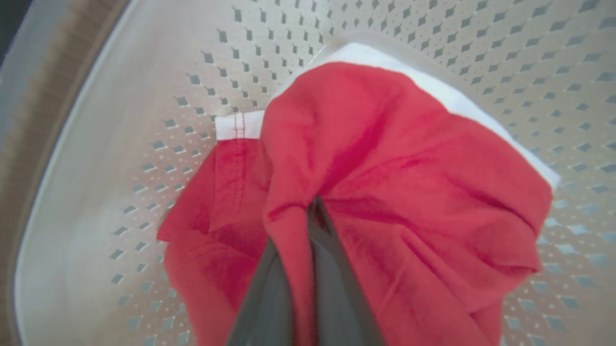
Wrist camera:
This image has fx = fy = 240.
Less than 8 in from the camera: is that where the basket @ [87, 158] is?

Yes.

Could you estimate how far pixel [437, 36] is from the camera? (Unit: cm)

13.8 cm.

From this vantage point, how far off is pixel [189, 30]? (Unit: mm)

100 mm.

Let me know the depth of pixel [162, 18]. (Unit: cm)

8.6 cm.

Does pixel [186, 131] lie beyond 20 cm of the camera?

No.

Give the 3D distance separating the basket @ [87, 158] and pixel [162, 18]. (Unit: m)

0.062 m.

